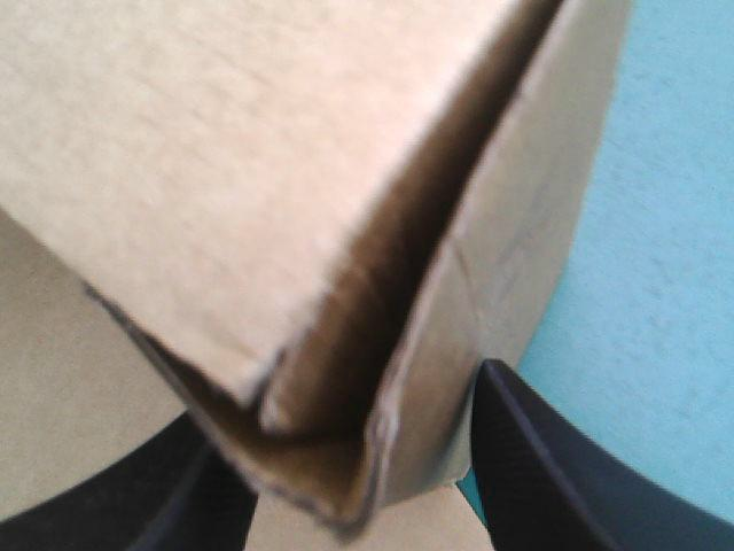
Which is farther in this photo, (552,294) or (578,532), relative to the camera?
(552,294)

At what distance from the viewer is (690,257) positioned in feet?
0.766

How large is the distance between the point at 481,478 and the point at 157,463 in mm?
64

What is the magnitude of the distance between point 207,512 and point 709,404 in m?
0.207

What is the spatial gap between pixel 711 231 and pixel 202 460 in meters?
0.229

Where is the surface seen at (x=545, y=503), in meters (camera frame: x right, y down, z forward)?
(0.025, 0.035, 0.078)

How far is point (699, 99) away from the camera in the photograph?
0.251 meters

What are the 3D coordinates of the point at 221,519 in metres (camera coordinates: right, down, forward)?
(-0.022, 0.041, 0.087)

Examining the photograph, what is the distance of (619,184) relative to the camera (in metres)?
0.249

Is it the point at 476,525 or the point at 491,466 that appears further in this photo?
the point at 476,525

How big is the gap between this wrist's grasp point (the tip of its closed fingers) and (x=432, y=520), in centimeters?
13.1

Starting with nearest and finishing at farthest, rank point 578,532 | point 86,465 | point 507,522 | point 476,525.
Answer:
point 578,532 < point 507,522 < point 476,525 < point 86,465

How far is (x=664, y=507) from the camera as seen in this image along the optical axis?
0.227 ft

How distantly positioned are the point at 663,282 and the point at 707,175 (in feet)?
0.168

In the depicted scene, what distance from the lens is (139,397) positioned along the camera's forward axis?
270 mm

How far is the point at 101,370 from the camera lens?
279 millimetres

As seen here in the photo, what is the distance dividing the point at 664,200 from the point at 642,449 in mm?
102

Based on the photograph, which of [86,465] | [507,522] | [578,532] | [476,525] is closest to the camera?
[578,532]

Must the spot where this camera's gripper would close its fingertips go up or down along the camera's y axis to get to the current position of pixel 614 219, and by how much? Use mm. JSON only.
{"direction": "up", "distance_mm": 45}

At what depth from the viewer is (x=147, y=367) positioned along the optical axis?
0.900 ft

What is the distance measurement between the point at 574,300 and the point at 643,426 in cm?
5.4

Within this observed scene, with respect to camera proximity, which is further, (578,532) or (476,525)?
(476,525)

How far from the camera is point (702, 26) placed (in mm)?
260

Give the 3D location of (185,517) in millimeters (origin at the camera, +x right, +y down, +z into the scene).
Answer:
(-22, 32, 69)

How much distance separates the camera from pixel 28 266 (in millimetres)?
306

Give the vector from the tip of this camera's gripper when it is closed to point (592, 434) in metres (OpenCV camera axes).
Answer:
(0.087, 0.040, 0.101)

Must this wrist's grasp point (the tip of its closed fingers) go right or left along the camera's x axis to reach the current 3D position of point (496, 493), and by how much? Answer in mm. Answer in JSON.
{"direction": "right", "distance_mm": 22}
